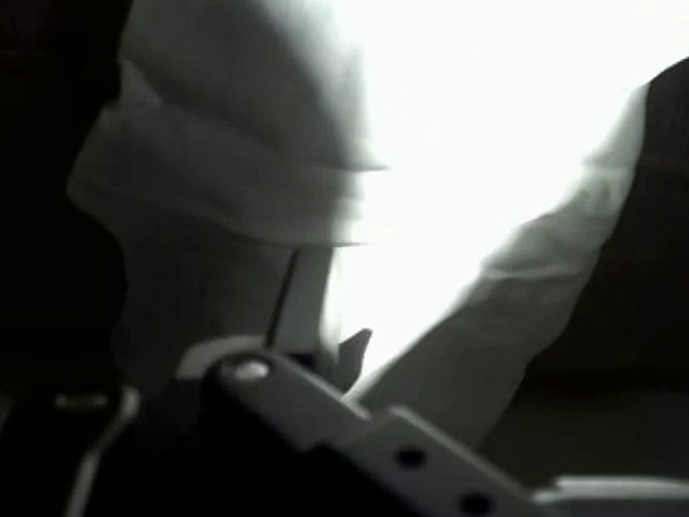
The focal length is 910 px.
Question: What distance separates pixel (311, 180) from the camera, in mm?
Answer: The depth is 223 millimeters.

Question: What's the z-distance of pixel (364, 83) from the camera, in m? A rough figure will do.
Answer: I'd estimate 0.21 meters.

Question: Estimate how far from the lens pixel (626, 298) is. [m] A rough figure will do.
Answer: Roughly 0.31 meters from the viewpoint.

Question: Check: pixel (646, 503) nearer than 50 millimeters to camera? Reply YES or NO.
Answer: NO

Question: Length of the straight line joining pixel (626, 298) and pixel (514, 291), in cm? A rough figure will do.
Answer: Straight line: 6 centimeters.

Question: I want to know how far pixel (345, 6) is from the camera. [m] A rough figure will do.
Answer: Approximately 0.20 meters.

